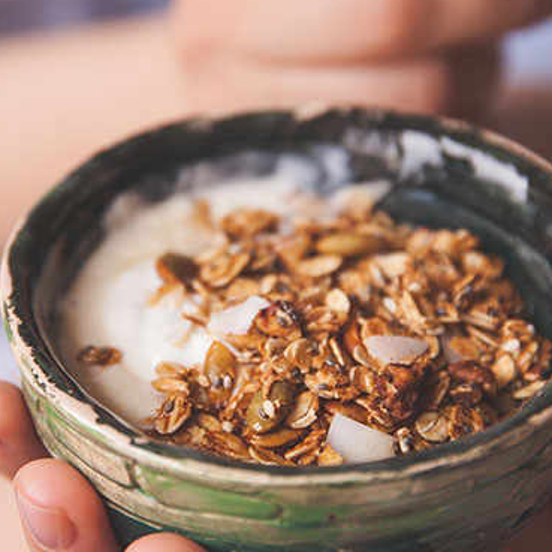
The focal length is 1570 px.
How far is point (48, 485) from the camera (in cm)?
28.7
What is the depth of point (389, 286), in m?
0.326
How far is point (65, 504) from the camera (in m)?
0.288
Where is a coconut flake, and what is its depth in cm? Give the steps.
Location: (358, 440)
Opposite edges: (329, 430), (391, 454)
Size in pixels = √((391 - 329)² + (454 - 430)²) = 66 px
Real size ≈ 1.2 cm
Distance from the camera = focal length · real size / size in pixels = 1570 · 1.2 / 66 = 28.5 cm
